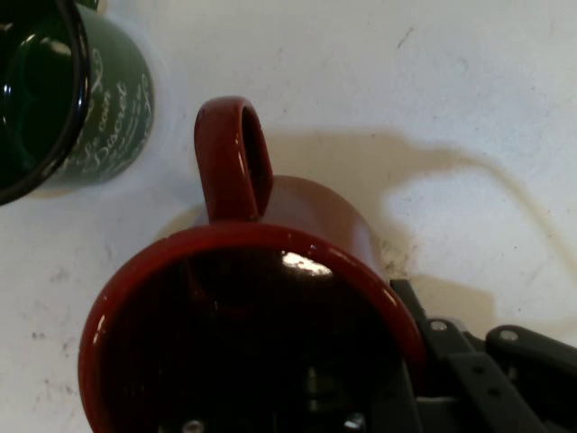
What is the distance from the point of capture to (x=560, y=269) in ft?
0.774

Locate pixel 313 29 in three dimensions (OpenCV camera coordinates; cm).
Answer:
(1.1, -8.3, 24.3)

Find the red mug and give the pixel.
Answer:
(261,298)

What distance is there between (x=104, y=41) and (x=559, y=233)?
199 millimetres

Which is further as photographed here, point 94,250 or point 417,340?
point 94,250

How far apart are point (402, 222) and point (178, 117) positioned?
11.4 cm

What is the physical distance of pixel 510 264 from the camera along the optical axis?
23.8 cm

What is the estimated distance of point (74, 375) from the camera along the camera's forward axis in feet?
0.889

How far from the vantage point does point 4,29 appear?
0.240m

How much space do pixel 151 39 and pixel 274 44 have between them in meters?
0.058

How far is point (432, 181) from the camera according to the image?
240mm

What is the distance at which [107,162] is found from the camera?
228mm

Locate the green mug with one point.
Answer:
(68, 108)

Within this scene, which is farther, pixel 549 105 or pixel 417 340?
pixel 549 105

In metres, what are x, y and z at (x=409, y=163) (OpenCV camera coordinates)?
(0.053, -0.023, 0.241)

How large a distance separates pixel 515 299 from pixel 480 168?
0.059m

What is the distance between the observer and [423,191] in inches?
9.50

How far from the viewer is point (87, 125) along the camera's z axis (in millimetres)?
190

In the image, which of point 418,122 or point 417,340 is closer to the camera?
point 417,340
